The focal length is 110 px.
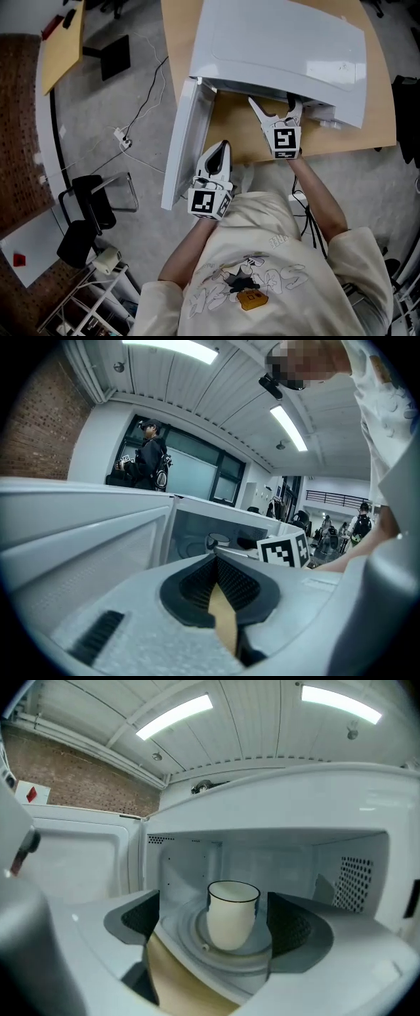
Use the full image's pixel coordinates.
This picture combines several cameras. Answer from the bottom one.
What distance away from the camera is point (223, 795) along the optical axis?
0.07m

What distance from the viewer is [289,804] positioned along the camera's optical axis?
4.5 centimetres

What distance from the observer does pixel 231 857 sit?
358 millimetres

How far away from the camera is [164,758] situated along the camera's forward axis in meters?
2.03

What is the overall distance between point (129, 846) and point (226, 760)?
2904mm

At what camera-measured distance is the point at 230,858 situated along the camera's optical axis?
35.9 cm

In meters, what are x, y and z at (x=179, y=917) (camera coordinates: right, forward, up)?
(-0.067, 0.209, -0.151)

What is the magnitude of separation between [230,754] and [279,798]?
9.108 feet

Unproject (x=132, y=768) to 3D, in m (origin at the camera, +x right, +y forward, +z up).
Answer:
(-1.811, 1.813, 1.836)

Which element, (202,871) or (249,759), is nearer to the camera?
(202,871)

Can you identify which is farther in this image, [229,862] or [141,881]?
[229,862]

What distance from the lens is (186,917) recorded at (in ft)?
0.69

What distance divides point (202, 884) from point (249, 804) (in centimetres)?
32.1

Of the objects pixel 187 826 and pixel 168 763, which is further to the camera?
pixel 168 763

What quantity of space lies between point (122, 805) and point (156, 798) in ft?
3.55

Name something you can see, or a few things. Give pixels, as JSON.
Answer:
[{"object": "white cup", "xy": [232, 914]}, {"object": "glass turntable", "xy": [229, 954]}]

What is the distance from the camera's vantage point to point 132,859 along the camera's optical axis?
178mm

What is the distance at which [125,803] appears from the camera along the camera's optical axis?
2147 mm
